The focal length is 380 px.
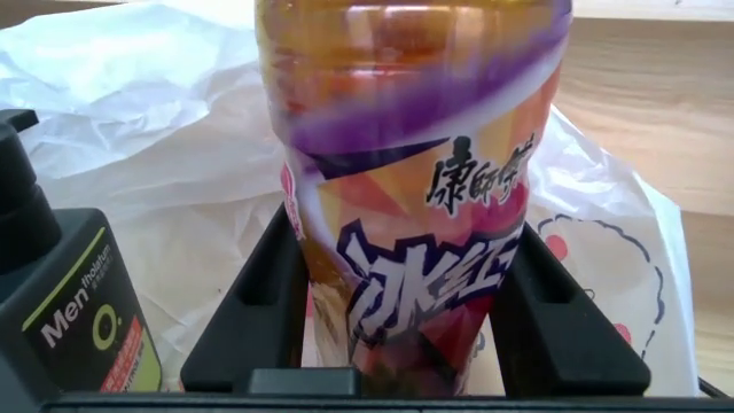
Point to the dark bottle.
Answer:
[69,310]

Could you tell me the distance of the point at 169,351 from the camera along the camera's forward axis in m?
0.171

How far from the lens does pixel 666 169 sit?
0.278 meters

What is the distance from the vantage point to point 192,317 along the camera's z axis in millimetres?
185

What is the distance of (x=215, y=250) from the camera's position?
0.212 m

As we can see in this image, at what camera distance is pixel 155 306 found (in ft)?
0.622
